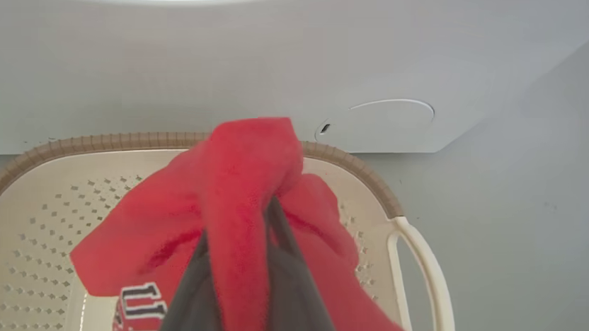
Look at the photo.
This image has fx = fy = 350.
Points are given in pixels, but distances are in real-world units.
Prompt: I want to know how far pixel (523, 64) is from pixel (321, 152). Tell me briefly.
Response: I'd say 0.171 m.

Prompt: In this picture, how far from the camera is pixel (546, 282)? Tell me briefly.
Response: The depth is 0.420 m.

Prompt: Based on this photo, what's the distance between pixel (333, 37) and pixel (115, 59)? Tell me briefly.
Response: I get 0.146 m.

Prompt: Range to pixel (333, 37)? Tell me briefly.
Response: Roughly 0.232 m.

